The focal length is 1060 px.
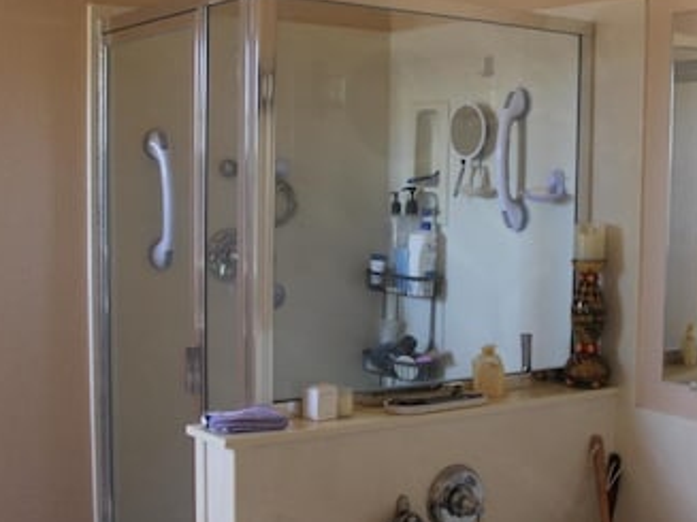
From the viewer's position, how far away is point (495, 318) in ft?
9.33

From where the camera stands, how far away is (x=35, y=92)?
2.90 metres

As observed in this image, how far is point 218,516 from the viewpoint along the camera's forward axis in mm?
2131

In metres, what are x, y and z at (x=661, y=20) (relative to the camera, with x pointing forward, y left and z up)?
(2.49, -0.74, 0.57)

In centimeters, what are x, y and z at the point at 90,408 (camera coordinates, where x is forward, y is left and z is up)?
(300, 72, -41)

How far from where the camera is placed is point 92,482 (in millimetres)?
3012

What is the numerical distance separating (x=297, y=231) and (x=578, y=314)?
0.72 meters

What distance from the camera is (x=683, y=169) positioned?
245cm

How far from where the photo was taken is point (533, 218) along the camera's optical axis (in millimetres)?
2828

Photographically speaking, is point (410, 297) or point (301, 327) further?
point (410, 297)

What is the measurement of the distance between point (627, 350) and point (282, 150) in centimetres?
97

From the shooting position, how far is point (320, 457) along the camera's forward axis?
2.17m

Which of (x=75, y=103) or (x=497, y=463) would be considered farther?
(x=75, y=103)

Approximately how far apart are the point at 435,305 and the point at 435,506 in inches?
29.5

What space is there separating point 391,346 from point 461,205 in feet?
1.61

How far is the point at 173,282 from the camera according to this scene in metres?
2.77

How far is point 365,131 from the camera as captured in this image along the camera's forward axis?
9.64 ft

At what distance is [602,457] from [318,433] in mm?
813

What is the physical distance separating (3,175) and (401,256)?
3.59 ft

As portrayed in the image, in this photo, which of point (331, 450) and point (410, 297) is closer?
point (331, 450)

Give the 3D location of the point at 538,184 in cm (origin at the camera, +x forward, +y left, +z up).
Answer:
(282, -51, 20)
